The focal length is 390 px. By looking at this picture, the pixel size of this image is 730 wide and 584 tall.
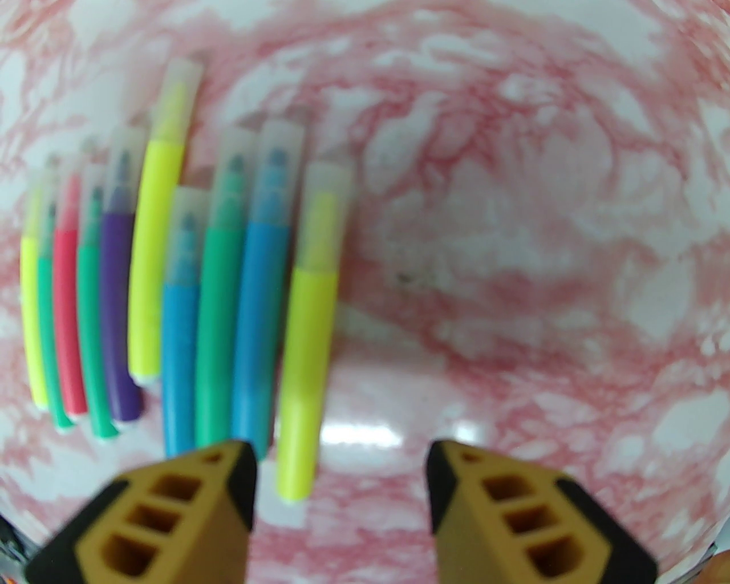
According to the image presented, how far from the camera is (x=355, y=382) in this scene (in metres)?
0.138

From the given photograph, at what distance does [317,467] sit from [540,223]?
13.0 centimetres

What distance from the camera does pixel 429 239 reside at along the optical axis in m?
0.129

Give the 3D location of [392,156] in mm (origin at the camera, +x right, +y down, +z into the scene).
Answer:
(17, -42, 128)

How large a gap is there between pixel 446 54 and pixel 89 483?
0.966ft

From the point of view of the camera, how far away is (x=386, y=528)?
5.67 inches

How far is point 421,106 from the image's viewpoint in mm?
125

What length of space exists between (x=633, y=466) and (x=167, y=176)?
0.254 m

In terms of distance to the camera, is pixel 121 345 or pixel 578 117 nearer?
pixel 578 117

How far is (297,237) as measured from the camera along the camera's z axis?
0.132 m

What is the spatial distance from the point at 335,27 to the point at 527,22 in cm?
8.0

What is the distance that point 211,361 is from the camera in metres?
0.129

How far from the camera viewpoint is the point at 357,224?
5.19 inches

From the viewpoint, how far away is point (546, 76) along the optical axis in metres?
0.117

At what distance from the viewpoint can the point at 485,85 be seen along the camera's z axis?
121 millimetres

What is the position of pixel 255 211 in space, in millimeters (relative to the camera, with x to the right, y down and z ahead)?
(-29, -21, 124)

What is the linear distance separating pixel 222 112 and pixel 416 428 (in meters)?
0.144

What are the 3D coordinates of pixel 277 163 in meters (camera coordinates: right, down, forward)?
(-0.022, -0.038, 0.124)

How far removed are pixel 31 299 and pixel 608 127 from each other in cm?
27.8
